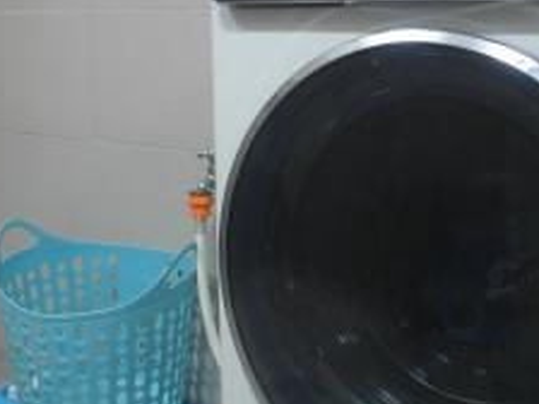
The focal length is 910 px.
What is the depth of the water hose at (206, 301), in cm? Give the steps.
Opposite edges: (209, 149), (216, 366)
Real size: about 37.2 cm
Size in the image = sqrt((216 - 209)^2 + (366 - 149)^2) = 217 px
Depth = focal length * real size / size in the image = 910 * 37.2 / 217 = 156.0 cm
